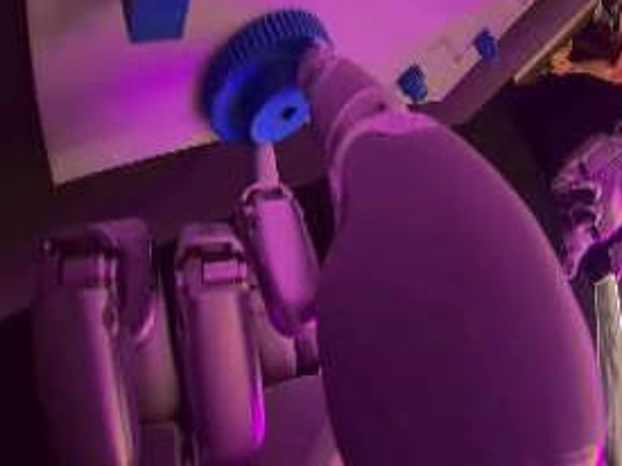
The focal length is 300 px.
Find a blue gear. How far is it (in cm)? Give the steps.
Pixel: (252, 91)
Endpoints: (244, 141), (280, 10)
Apparent span = √((280 - 244)² + (141 - 10)²) = 136 px
Physical span ≈ 5.0 cm
Depth = focal length × physical span / apparent span = 300 × 5.0 / 136 = 11.0 cm
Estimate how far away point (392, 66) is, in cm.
21.3
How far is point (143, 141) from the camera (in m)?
0.114
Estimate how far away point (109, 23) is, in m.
0.066
